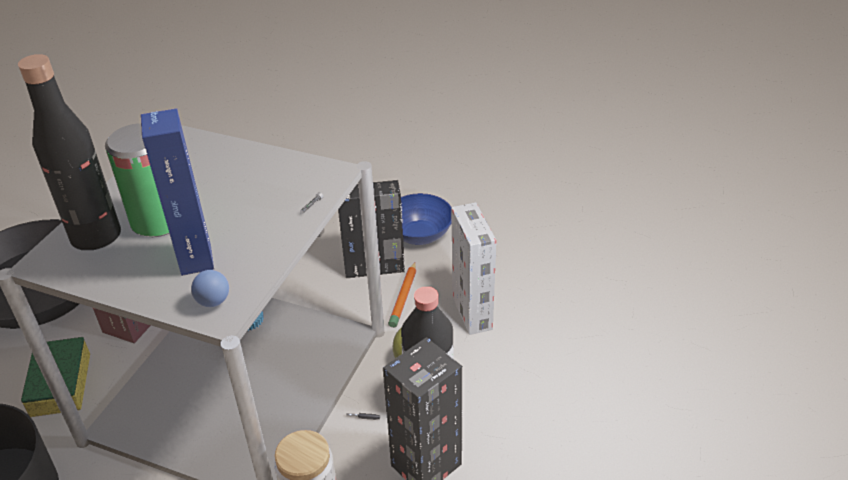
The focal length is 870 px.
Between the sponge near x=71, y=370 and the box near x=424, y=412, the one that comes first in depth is the box.
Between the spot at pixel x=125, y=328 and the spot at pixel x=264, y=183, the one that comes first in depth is the spot at pixel x=264, y=183.
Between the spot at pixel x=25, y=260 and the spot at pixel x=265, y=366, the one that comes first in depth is the spot at pixel x=25, y=260.
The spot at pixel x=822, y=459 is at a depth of 114.1 cm.
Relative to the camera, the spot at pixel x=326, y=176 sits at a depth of 110.9 cm.
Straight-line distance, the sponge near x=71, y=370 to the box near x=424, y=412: 55.5 cm.
